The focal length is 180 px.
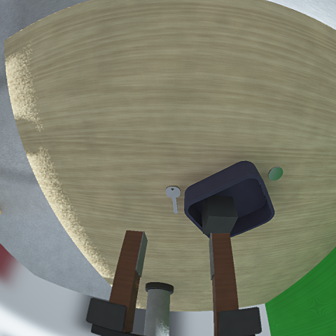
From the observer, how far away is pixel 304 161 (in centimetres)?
19.0

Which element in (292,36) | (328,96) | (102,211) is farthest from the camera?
(102,211)

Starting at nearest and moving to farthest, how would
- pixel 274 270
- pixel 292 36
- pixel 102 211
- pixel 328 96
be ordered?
pixel 292 36, pixel 328 96, pixel 102 211, pixel 274 270

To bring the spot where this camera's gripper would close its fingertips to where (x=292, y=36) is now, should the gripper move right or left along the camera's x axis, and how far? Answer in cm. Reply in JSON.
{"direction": "right", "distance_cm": 11.6}

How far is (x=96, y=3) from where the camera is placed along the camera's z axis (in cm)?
11.4

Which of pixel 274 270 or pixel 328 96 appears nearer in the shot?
pixel 328 96

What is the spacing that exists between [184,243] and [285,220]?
194 millimetres

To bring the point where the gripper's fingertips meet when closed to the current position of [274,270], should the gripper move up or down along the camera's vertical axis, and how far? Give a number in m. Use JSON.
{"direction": "down", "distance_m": 0.259}

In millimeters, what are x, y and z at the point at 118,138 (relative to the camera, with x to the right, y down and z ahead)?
(-59, -34, 200)

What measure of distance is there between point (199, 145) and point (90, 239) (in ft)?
1.002

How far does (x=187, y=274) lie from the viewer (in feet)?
1.305

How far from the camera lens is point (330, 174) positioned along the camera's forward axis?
195 millimetres

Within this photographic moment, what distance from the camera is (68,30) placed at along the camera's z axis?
0.129 meters

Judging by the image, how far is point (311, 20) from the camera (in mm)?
93

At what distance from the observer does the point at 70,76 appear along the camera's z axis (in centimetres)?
16.0

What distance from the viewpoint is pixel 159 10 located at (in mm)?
119

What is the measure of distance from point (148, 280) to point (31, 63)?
1.844 feet

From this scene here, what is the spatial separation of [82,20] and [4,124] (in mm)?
1488

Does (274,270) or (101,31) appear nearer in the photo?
(101,31)

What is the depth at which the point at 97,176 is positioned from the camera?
0.235 meters

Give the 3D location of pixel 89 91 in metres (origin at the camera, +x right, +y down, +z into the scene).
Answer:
(-0.088, -0.083, 0.170)

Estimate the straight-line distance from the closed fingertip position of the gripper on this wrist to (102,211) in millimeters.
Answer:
196

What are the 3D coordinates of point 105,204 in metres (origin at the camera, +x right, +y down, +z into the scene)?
(-0.099, 0.058, 0.265)

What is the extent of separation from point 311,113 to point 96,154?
27.2 centimetres

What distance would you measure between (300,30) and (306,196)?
24.7cm

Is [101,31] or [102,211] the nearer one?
[101,31]

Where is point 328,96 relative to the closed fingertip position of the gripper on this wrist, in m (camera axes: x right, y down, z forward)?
(0.185, -0.139, 0.016)
